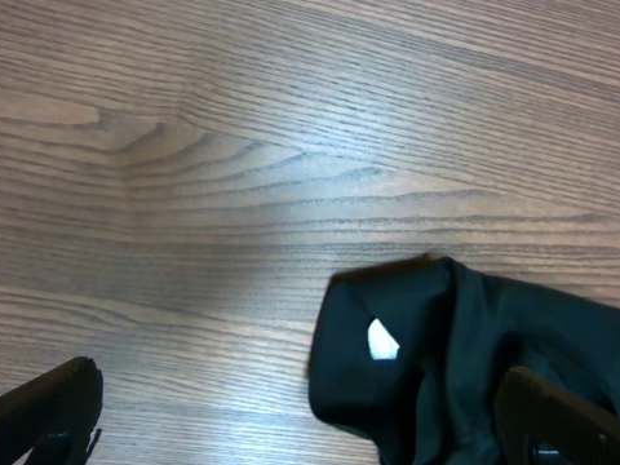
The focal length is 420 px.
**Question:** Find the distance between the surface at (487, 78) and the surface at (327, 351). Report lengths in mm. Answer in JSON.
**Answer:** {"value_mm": 227}

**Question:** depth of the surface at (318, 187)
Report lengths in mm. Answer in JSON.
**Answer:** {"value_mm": 290}

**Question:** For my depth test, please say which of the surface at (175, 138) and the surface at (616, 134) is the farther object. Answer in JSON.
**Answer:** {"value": "surface at (616, 134)"}

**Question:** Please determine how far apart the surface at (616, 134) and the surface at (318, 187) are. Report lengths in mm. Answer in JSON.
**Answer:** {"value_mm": 233}

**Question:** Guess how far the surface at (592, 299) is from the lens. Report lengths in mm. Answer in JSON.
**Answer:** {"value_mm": 339}

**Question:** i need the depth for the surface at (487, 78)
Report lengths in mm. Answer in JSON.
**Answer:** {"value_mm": 296}

